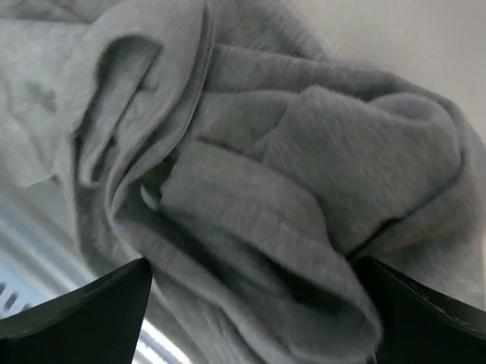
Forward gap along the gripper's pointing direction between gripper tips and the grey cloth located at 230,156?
18 millimetres

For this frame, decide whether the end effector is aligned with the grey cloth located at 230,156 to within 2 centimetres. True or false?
false

